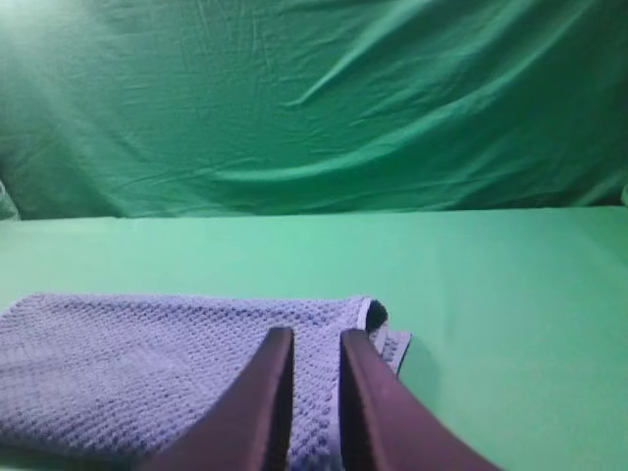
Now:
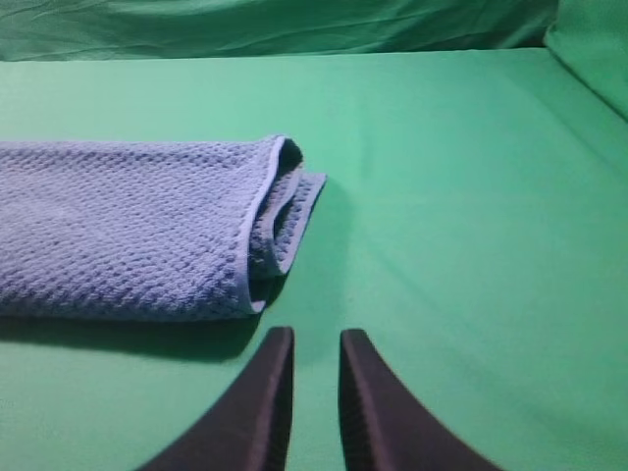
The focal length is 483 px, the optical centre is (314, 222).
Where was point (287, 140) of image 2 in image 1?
[373, 302]
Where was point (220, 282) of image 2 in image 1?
[314, 448]
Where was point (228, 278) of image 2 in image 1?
[321, 445]
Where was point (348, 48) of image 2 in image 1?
[425, 205]
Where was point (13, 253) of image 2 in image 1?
[129, 404]
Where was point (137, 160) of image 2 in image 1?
[238, 315]
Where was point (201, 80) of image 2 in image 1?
[291, 236]
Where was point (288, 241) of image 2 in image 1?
hidden
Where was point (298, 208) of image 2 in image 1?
hidden
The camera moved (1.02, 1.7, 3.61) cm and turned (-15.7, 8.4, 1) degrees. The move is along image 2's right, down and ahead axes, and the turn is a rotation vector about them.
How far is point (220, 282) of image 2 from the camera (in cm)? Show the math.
Match in image 1: (314, 448)
Lens distortion: small
Corrected for the turn = (314, 448) rotated by (15.7, -8.4, -1) degrees = (248, 304)
Shift in x = 248 - 220 = 28 px
Pixels from centre = 248 - 314 = -66 px
Depth = (focal length * move right - pixels from centre * move ahead) / shift = (483 * 1.02 - (-66) * 3.61) / 28 = (492.66 - (-238.26)) / 28 = 730.92 / 28 = 26.1 cm
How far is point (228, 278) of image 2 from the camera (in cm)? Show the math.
Match in image 1: (321, 445)
Lens distortion: small
Corrected for the turn = (321, 445) rotated by (15.7, -8.4, -1) degrees = (254, 301)
Shift in x = 254 - 228 = 26 px
Pixels from centre = 254 - 314 = -60 px
Depth = (focal length * move right - pixels from centre * move ahead) / shift = (483 * 1.02 - (-60) * 3.61) / 26 = (492.66 - (-216.6)) / 26 = 709.26 / 26 = 27.3 cm
